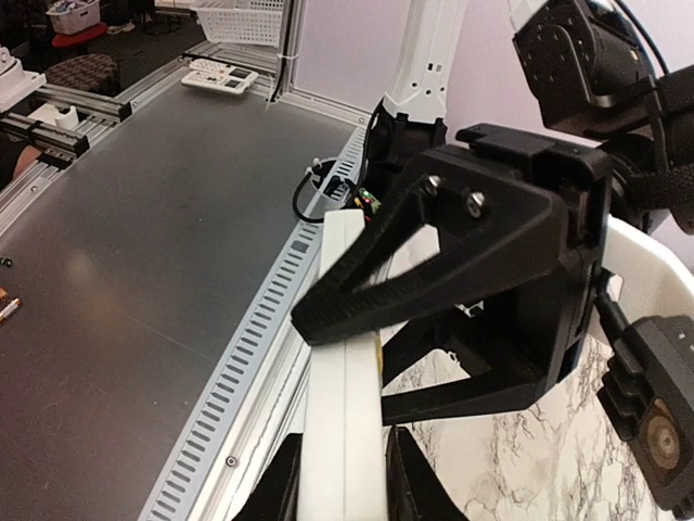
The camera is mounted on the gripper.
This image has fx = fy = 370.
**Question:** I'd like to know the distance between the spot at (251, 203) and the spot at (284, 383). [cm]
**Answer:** 24.4cm.

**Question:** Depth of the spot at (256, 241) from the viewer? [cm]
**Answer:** 44.5cm.

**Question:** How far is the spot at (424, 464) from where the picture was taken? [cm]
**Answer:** 7.3cm.

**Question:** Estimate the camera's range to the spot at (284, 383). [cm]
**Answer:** 34.6cm.

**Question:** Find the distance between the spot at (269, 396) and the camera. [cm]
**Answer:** 33.5cm.

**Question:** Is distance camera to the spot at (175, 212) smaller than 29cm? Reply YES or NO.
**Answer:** NO.

